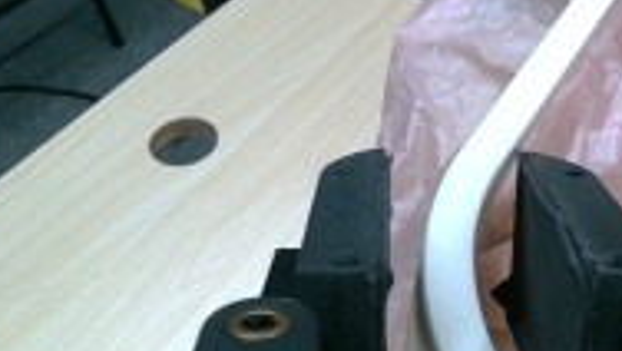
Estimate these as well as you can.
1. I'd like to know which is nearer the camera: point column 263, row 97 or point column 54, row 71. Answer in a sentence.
Weighing point column 263, row 97 against point column 54, row 71 for camera distance, the nearer is point column 263, row 97.
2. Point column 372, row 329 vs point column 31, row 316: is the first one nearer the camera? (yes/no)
Yes.
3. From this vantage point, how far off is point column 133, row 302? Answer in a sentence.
The distance between the lens and point column 133, row 302 is 450mm.
